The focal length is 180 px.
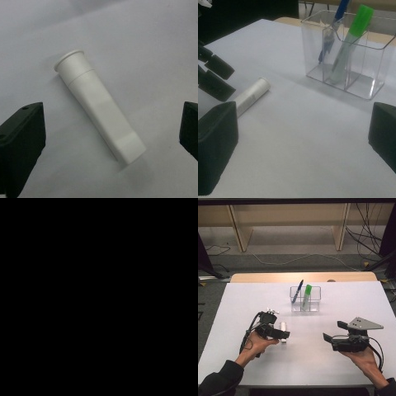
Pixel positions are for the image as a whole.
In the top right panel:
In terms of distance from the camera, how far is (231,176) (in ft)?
0.681

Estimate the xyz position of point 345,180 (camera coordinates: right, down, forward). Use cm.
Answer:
(5.1, 8.7, 19.5)

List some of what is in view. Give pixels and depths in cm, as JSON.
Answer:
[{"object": "white marker", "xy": [253, 95], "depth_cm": 28.8}]

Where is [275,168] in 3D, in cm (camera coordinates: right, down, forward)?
(-2.6, 8.2, 21.0)

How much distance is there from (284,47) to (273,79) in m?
0.133

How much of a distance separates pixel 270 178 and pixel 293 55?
0.916 ft

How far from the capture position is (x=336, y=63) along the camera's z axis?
0.899ft

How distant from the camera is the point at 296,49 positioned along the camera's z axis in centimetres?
42.5

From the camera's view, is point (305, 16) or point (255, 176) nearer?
point (255, 176)

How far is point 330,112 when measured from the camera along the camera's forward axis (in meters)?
0.269

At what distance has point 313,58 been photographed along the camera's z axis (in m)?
0.302

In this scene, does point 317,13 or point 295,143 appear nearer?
point 295,143

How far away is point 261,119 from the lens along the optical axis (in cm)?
27.1

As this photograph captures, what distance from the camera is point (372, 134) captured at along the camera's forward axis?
0.098 meters

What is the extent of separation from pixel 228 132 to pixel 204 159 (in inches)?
0.79

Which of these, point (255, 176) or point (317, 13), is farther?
point (317, 13)

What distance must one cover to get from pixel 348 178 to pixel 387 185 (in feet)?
0.124

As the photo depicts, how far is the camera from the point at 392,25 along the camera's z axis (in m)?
0.247
